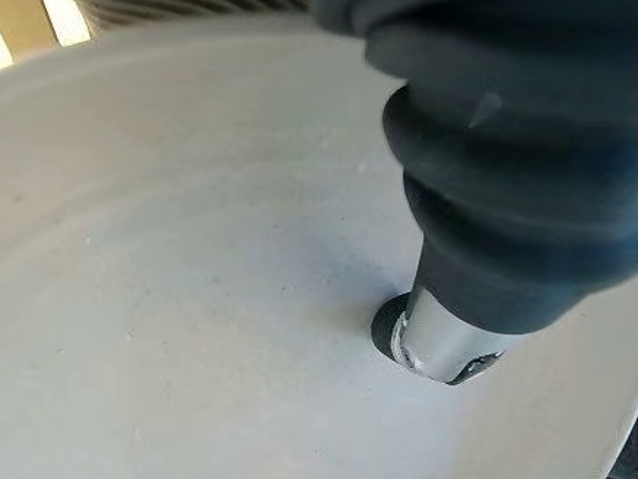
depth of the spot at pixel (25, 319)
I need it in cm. 11.2
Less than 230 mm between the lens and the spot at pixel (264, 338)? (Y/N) Y.
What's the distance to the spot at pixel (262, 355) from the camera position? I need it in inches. 5.1
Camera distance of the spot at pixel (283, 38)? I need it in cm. 8.6
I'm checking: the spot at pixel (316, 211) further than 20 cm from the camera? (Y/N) N.
